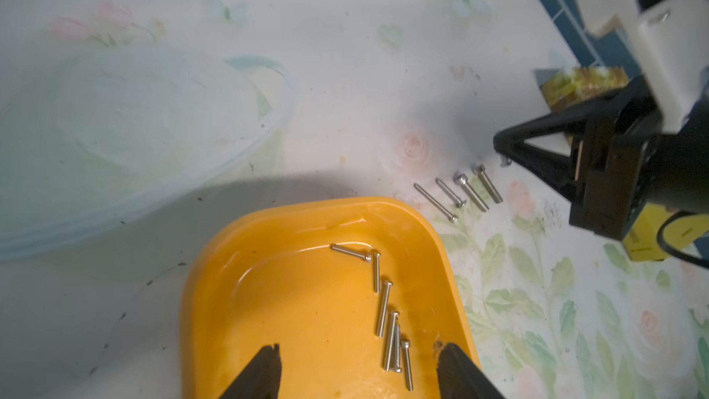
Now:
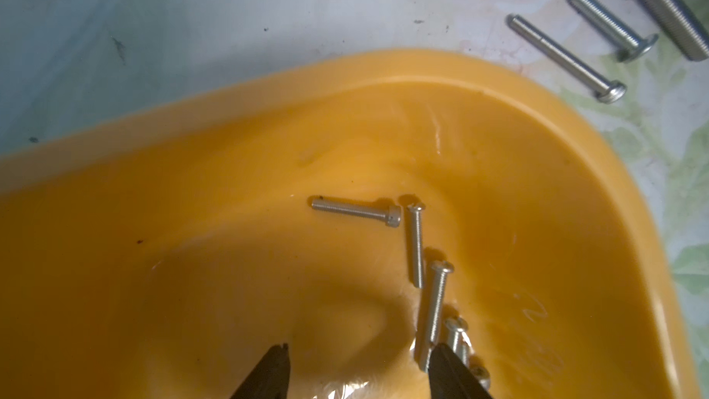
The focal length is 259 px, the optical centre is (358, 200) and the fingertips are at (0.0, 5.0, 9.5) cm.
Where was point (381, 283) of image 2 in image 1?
[360, 290]
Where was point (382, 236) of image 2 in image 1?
[362, 266]
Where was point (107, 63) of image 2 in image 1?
[244, 172]
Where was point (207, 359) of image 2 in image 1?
[268, 321]
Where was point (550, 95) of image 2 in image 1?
[429, 217]
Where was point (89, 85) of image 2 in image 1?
[234, 180]
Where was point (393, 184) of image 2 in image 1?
[368, 243]
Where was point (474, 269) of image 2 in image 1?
[402, 286]
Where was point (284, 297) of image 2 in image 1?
[314, 291]
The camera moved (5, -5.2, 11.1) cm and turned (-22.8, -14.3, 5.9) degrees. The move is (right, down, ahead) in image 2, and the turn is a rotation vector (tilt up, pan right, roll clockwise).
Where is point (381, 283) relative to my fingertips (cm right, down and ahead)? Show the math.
In image 1: (360, 290)
Lens distortion: small
Corrected for the turn = (360, 290) rotated by (22.8, 14.3, -5.9) degrees = (429, 180)
Disparity in y = 180 - 283 = -103 px
Pixels from centre = 180 - 200 = -20 px
Depth = (focal length * move down - pixels from centre * move ahead) / disparity = (259 * (-5.2) - (-20) * 11.1) / (-103) = (-1346.8 - (-222)) / (-103) = -1124.8 / (-103) = 10.9 cm
Right of the camera: about 1.0 cm
Down from the camera: about 3.3 cm
From the fingertips = (right, down, depth) - fingertips = (1.0, 3.3, 10.9) - (0.0, 5.0, 9.5) = (1.0, -1.7, 1.4) cm
If I closed now, would that point be between the fingertips? no
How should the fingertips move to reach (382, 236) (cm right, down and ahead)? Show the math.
In image 1: (362, 266)
Lens distortion: small, but non-square pixels can throw off triangulation
Estimated depth: about 10.7 cm
Right of the camera = (x - centre x) * depth / focal length = (382 - 358) * 10.7 / 259 = 1.0 cm
Down from the camera = (y - centre y) * depth / focal length = (236 - 200) * 10.7 / 259 = 1.5 cm
From the fingertips = (right, down, depth) - fingertips = (1.0, 1.5, 10.7) - (0.0, 5.0, 9.5) = (1.0, -3.5, 1.2) cm
If I closed now, would that point be between the fingertips? no
